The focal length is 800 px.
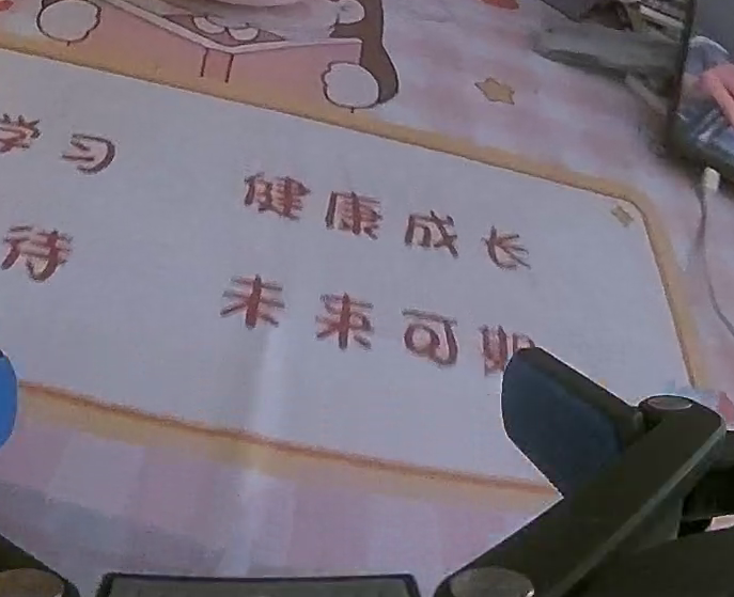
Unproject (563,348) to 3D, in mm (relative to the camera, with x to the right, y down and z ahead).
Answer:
(87, 24, 347)

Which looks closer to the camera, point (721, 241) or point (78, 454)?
point (78, 454)

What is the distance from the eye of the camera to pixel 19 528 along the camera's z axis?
0.751 feet

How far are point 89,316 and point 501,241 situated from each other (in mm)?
196

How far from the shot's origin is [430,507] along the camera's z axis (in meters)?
0.277

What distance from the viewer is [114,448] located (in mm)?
254

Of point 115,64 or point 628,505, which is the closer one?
point 628,505

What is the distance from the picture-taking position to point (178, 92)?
382 millimetres

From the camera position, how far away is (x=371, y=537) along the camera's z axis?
0.264m

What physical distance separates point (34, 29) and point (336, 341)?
0.238 metres

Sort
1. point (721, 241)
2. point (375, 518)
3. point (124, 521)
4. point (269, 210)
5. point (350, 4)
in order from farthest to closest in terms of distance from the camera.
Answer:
1. point (350, 4)
2. point (721, 241)
3. point (269, 210)
4. point (375, 518)
5. point (124, 521)

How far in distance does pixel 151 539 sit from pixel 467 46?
37.4 centimetres

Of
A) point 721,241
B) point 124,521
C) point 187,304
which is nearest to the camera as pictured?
point 124,521

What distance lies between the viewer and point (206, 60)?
40.5 centimetres

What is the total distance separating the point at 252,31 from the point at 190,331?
21.9cm

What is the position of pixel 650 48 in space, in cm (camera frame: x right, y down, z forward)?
(20.3, -16.7, 51.7)

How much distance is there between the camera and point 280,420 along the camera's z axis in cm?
28.2

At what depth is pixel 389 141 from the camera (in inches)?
15.92

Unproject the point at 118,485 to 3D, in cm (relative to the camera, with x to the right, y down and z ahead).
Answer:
(-7.8, 6.3, 24.7)

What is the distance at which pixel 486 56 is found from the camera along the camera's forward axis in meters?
0.498

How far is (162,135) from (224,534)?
0.194 metres

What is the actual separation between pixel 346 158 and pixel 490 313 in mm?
106

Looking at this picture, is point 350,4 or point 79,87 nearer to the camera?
point 79,87
